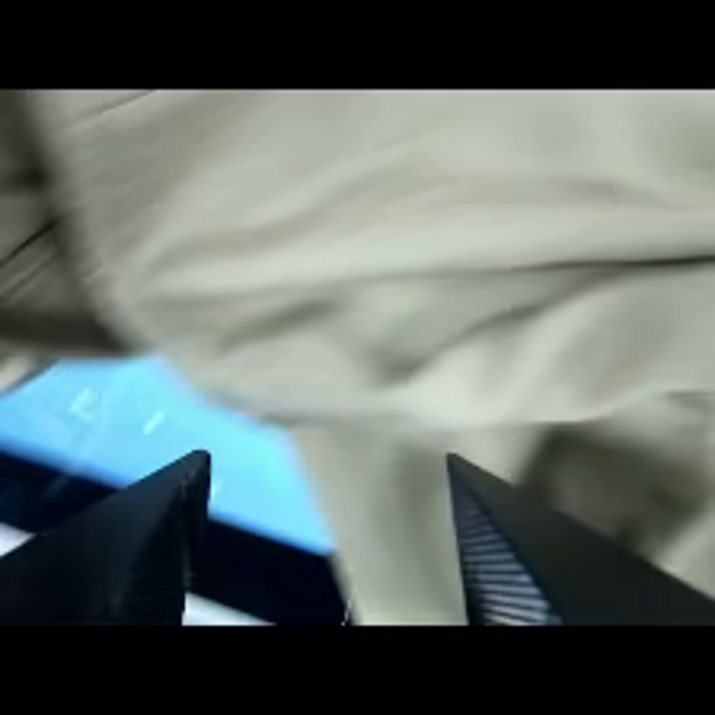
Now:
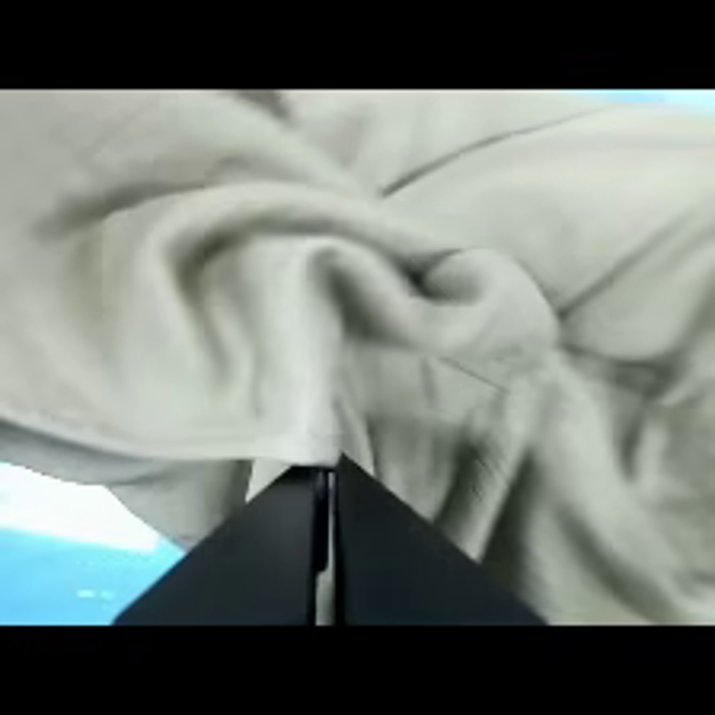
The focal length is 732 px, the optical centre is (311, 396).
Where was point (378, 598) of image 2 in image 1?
on the gripper
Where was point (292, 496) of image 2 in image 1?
on the gripper
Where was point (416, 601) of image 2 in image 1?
on the gripper
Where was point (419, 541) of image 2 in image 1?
on the gripper
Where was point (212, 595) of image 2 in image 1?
on the gripper
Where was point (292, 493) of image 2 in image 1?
on the gripper
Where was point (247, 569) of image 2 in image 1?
on the gripper
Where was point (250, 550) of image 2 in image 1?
on the gripper
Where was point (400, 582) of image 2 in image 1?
on the gripper
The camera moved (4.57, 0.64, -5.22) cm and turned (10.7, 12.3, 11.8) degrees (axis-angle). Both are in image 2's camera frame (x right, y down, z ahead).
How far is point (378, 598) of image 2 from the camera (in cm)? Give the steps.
Match in image 1: it moves with the camera, so can't triangulate
Depth by eye ≈ 10.2 cm
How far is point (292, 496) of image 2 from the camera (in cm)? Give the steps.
Match in image 1: it moves with the camera, so can't triangulate
Depth by eye ≈ 13.7 cm
